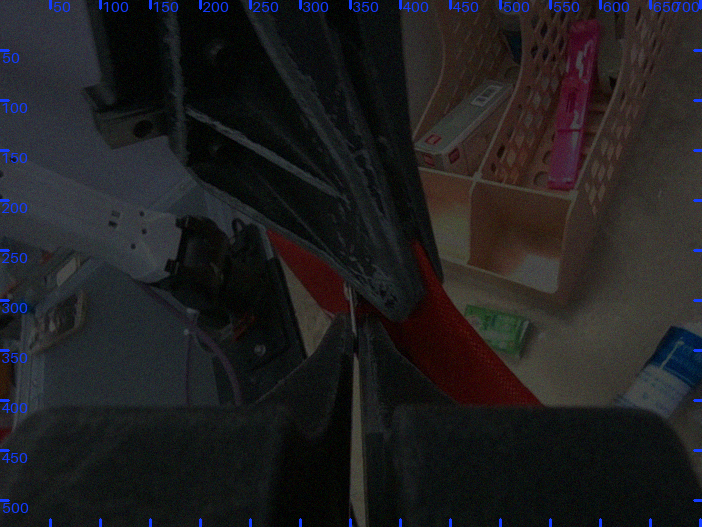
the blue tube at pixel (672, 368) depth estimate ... 32.4 centimeters
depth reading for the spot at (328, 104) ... 10.7 centimeters
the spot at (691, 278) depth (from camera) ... 36.1 centimeters
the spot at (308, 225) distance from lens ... 13.8 centimeters
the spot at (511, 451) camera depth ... 3.2 centimeters
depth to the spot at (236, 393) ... 56.0 centimeters
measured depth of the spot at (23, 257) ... 114.5 centimeters
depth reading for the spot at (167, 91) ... 12.9 centimeters
